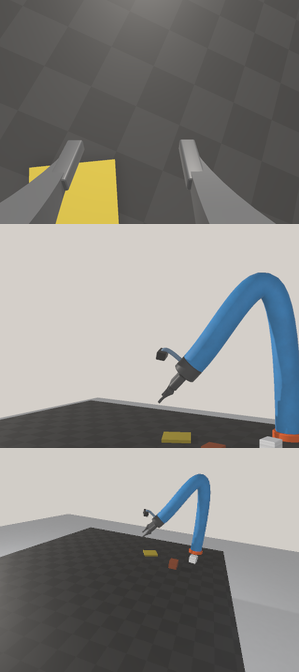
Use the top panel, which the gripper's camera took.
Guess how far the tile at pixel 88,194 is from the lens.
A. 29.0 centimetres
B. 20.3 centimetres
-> B
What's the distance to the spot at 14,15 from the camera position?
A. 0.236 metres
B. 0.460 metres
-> A
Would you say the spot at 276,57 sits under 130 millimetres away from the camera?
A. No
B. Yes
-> A
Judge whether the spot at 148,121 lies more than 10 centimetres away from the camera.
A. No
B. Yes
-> B
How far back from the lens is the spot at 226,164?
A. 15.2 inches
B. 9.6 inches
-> B
